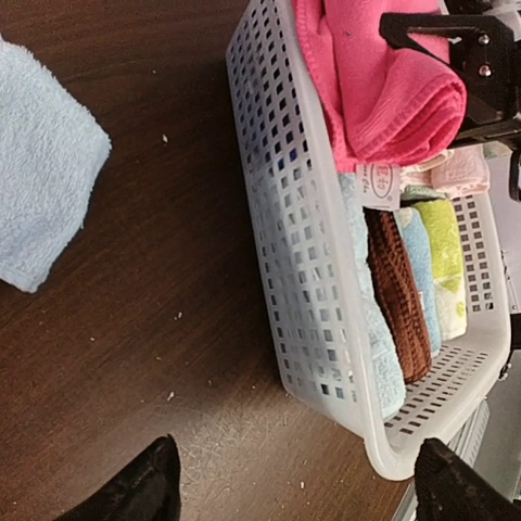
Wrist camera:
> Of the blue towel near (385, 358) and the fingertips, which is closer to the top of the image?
The blue towel near (385, 358) is closer to the top edge than the fingertips.
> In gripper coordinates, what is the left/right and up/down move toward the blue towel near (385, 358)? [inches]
It's 2.0 in right and 1.6 in down.
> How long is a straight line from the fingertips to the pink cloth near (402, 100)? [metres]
0.148 m away.
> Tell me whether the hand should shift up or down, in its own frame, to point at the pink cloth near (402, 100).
Move the gripper up.
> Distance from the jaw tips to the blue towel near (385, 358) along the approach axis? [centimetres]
I'd say 9.9 cm.
